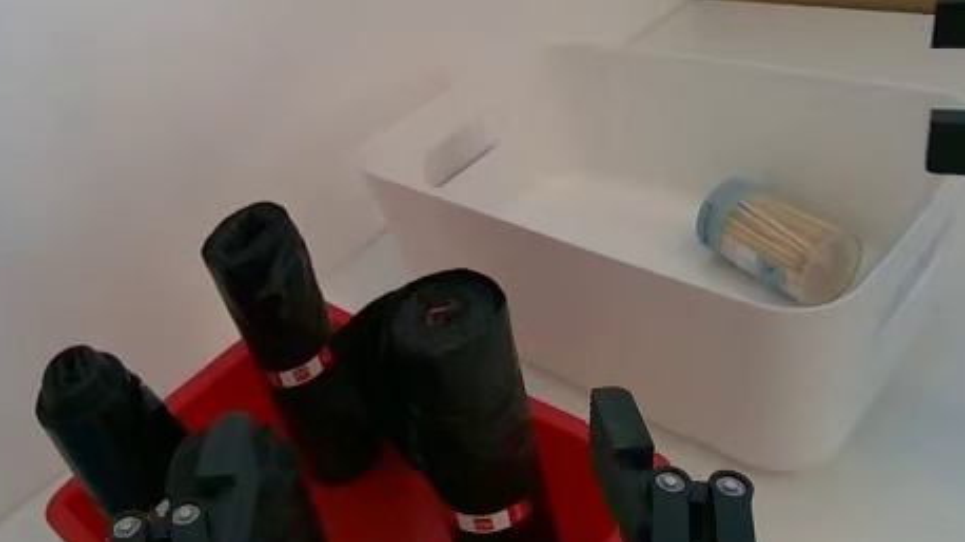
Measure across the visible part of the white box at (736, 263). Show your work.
True span ≈ 28.7 cm
Edges: (386, 213), (931, 291)
Span in pixels = √((931 - 386)² + (291 - 213)²) = 551 px
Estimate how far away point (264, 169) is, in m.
0.570
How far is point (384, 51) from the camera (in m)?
0.625
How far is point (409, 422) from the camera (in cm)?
30.8
